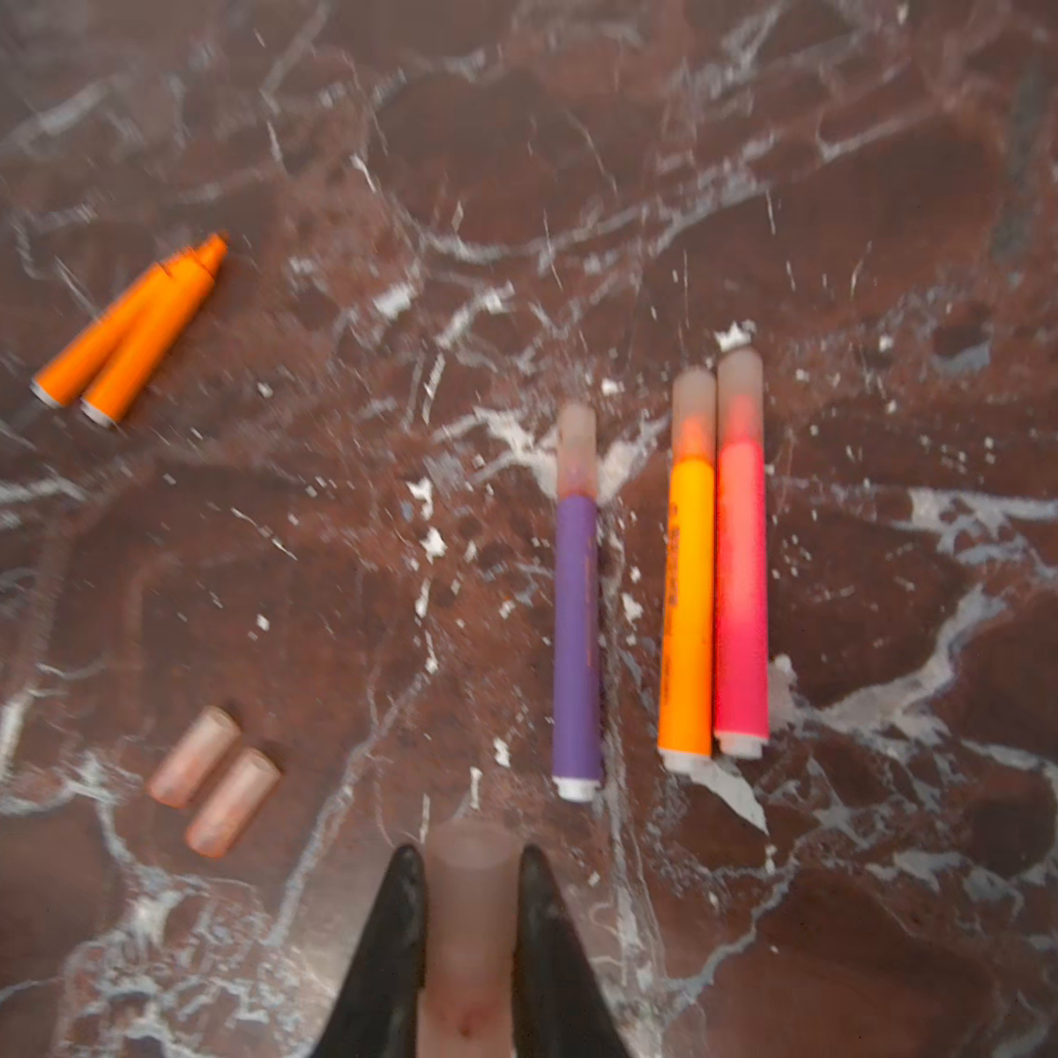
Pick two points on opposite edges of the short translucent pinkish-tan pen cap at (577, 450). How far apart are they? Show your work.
Real span ≈ 3.7 cm
Edge pixels: (577, 403), (577, 495)
Apparent span = 495 − 403 = 92 px
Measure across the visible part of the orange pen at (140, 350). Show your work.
Real span ≈ 11.9 cm
Edge pixels: (93, 419), (221, 236)
Apparent span = √((221 − 93)² + (419 − 236)²) = 223 px
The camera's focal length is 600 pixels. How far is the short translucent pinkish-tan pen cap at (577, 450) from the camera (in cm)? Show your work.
Depth = focal length × real span ÷ apparent span = 600 × 3.7 ÷ 92 = 24.1 cm
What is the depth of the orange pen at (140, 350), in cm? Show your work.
Depth = focal length × real span ÷ apparent span = 600 × 11.9 ÷ 223 = 32.0 cm
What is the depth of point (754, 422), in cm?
21.3
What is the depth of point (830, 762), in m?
0.18
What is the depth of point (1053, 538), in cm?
18.5
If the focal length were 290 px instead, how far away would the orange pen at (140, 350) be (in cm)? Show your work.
Depth = focal length × real span ÷ apparent span = 290 × 11.9 ÷ 223 = 15.5 cm
